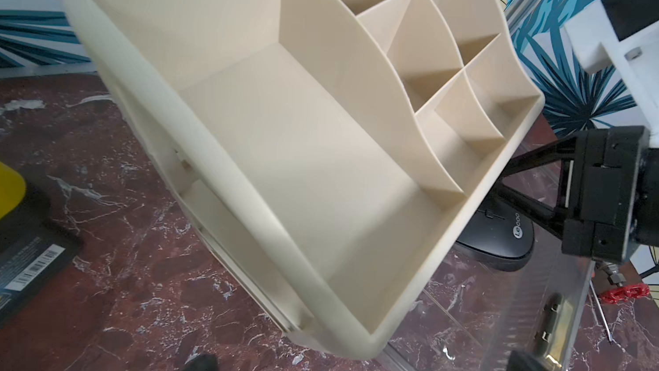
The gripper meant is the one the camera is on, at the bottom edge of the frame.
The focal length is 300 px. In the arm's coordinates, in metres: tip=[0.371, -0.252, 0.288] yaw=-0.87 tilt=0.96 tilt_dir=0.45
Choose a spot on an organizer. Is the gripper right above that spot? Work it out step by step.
Organizer: at (311, 72)
Going straight down, the gripper lands at: (344, 362)
Offset right in the picture ≈ -0.021 m
Offset up in the picture ≈ 0.141 m
Picture right, in the arm's axes = (cos(yaw), sin(yaw)) = (cos(-0.87), sin(-0.87)) = (0.645, -0.764)
Picture up, in the arm's axes = (-sin(yaw), cos(yaw)) = (0.764, 0.645)
Move = offset right × picture right + offset up × picture up = -0.021 × (0.645, -0.764) + 0.141 × (0.764, 0.645) = (0.094, 0.107) m
New position = tip + move = (0.371, -0.252) + (0.094, 0.107) = (0.465, -0.145) m
Distance to move = √(0.094² + 0.107²) = 0.142 m
Lined up (within 0.02 m)? 0.142 ≥ 0.02, so no
